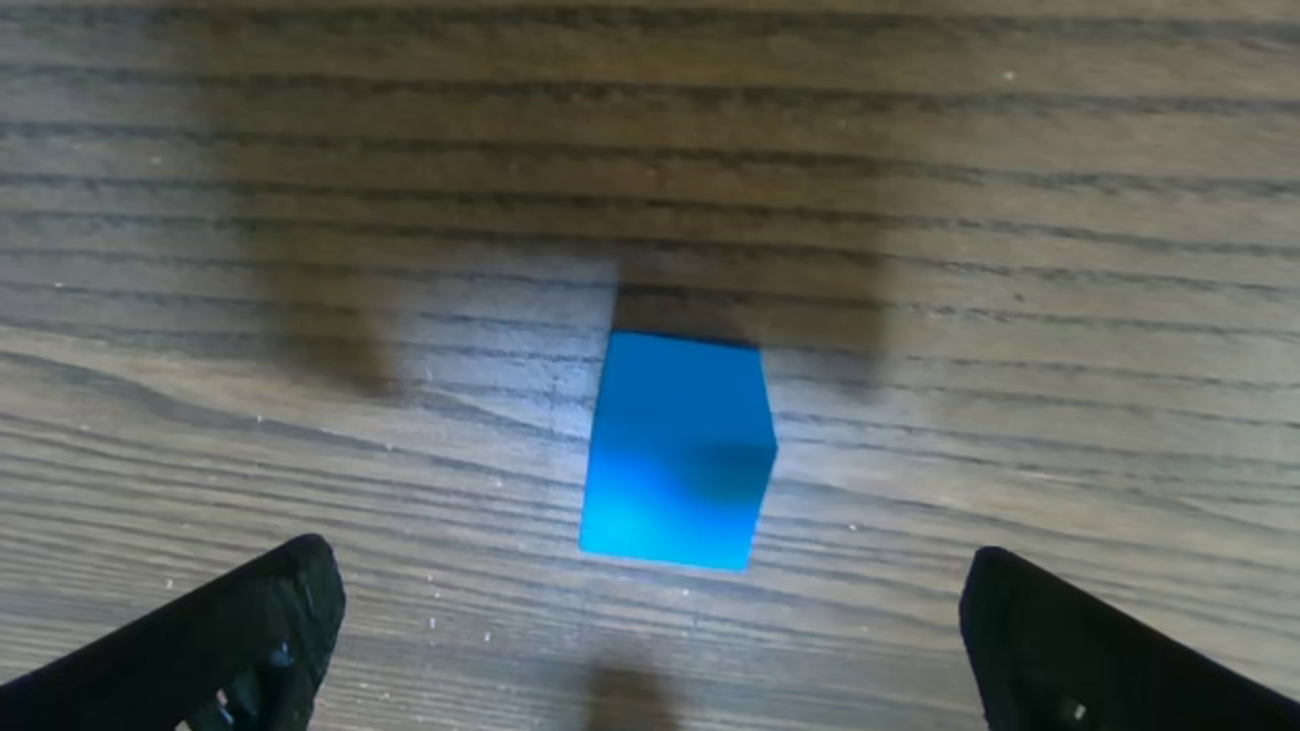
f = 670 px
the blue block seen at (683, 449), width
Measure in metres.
0.026
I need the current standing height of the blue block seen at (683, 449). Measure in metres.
0.028
